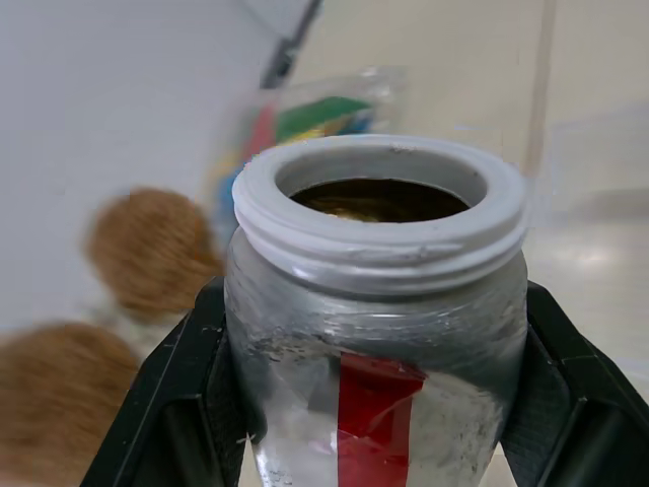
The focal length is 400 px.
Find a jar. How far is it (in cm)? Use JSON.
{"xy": [377, 332], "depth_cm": 5.5}
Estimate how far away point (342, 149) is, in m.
0.072
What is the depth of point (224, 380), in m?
0.066
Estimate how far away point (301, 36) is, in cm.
57.7
